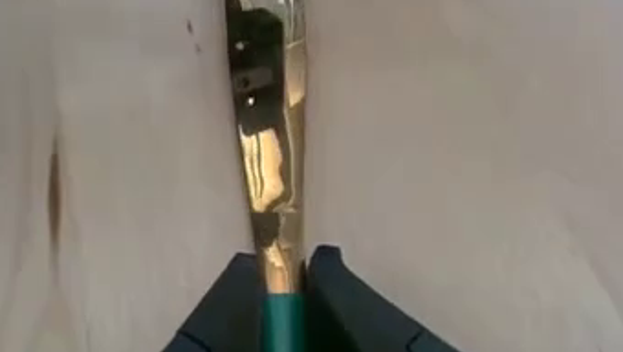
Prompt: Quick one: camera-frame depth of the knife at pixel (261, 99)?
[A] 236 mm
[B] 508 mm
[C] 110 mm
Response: [C]

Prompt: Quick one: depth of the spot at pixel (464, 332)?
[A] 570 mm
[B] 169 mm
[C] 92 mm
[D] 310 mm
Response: [C]

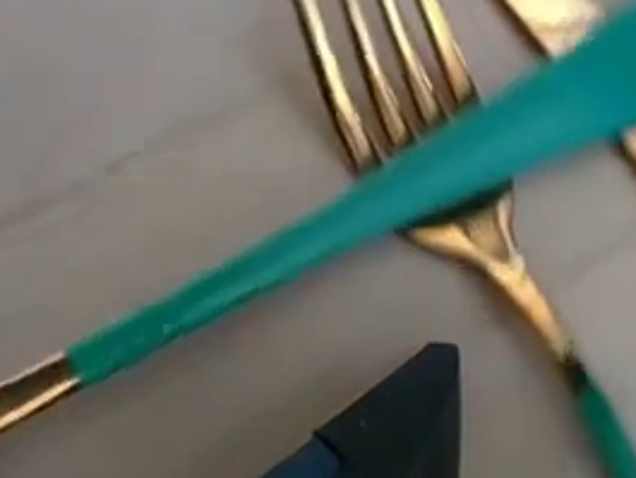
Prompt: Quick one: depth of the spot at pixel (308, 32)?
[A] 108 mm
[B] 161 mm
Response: [A]

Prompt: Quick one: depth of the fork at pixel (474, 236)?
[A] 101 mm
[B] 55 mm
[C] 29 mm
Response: [A]

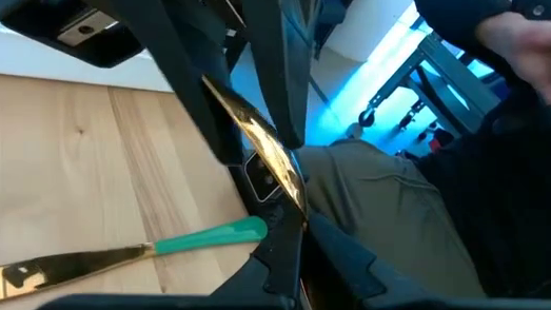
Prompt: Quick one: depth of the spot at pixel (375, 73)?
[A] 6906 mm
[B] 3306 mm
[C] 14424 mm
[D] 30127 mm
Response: [B]

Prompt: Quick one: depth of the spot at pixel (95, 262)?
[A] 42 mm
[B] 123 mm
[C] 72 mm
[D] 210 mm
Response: [D]

